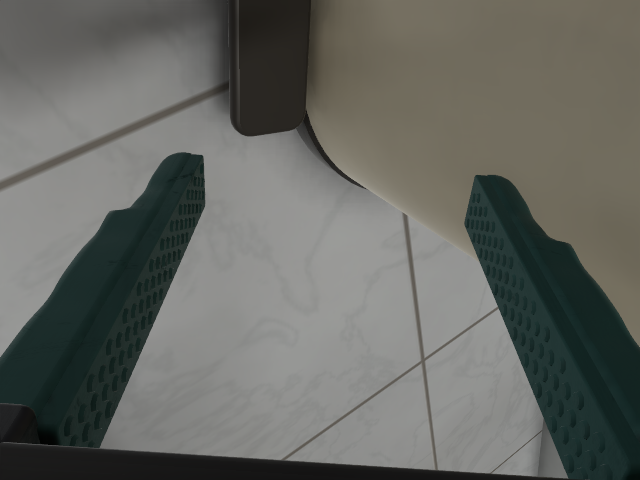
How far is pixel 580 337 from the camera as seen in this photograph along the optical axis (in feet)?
0.332

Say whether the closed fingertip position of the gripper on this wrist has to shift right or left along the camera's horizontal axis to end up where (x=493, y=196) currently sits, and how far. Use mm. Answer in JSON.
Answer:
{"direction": "right", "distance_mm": 41}

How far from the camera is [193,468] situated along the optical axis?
0.060 metres

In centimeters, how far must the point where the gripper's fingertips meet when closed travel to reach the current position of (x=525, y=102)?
10.2

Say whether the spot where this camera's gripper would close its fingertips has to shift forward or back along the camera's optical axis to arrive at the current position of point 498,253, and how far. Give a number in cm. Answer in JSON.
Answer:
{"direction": "back", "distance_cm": 3.0}

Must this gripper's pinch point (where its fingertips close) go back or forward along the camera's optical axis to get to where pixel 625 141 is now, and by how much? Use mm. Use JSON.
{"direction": "forward", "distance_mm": 25}

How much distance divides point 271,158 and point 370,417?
371 millimetres

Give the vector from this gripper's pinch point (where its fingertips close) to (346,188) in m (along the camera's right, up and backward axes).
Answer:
(0.017, 0.028, -0.297)

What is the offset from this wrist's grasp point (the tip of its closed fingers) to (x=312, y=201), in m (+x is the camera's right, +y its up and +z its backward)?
(-0.011, 0.016, -0.284)

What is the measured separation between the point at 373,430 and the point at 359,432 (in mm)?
24

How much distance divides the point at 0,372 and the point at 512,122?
0.204 meters

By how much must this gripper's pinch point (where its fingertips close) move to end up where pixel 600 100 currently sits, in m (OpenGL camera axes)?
(0.094, 0.034, -0.030)

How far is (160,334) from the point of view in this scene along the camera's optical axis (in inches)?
16.93

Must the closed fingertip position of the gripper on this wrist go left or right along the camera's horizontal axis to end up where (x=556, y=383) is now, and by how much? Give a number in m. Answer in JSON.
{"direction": "right", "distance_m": 0.037}

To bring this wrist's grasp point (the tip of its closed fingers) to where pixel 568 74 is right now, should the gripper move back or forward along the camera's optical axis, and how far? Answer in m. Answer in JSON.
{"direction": "forward", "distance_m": 0.040}

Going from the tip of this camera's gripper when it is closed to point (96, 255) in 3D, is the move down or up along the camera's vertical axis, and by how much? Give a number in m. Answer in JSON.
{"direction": "down", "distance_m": 0.018}

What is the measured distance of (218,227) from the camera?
1.357ft

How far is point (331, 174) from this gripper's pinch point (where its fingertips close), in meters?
0.284

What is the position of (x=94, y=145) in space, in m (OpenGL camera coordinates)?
(-0.135, 0.057, -0.337)

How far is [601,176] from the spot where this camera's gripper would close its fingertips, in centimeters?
10.2
